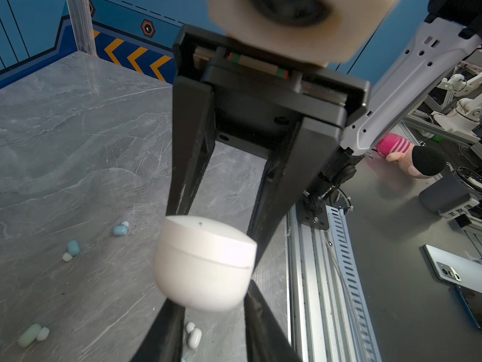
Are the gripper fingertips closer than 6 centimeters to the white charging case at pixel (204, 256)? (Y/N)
Y.
